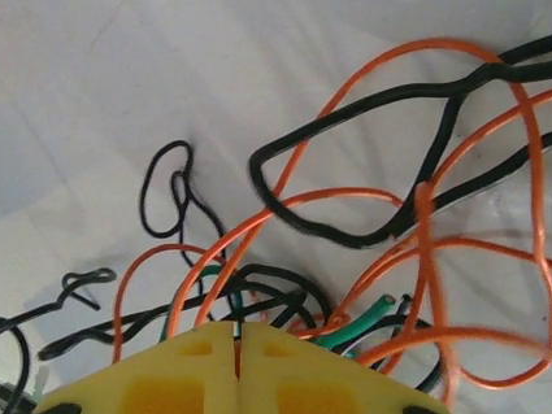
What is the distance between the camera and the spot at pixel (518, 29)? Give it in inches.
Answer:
about 3.6 inches
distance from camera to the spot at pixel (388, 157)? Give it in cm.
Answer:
about 11.9 centimetres
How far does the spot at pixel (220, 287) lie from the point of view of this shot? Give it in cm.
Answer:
about 15.1 centimetres
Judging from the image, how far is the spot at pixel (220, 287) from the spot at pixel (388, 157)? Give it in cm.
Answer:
about 6.3 centimetres
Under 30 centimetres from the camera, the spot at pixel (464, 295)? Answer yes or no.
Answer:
yes
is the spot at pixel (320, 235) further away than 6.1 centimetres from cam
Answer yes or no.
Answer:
yes
